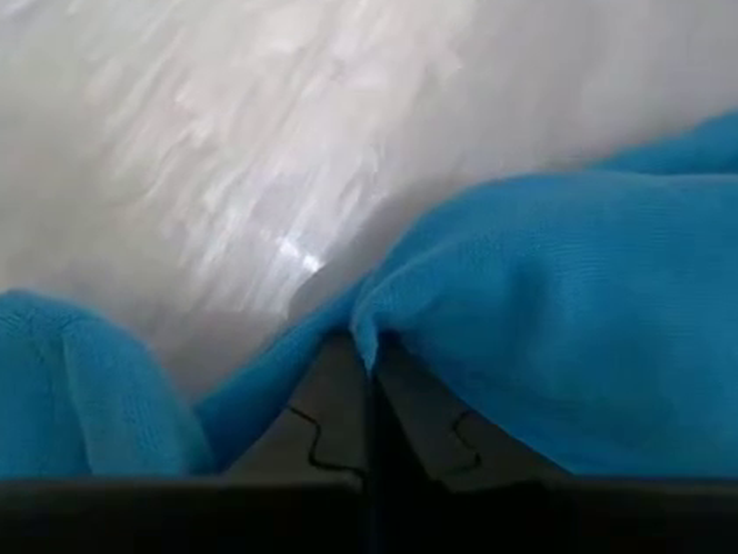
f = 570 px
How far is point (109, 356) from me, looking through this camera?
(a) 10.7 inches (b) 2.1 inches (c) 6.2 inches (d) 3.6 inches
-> d
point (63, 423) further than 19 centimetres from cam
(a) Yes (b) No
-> b
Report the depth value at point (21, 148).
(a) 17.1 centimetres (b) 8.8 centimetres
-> b
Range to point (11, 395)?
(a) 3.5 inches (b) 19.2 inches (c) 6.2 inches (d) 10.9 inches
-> a
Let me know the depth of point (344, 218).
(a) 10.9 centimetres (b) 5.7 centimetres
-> a
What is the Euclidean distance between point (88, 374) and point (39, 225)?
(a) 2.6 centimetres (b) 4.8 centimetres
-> a
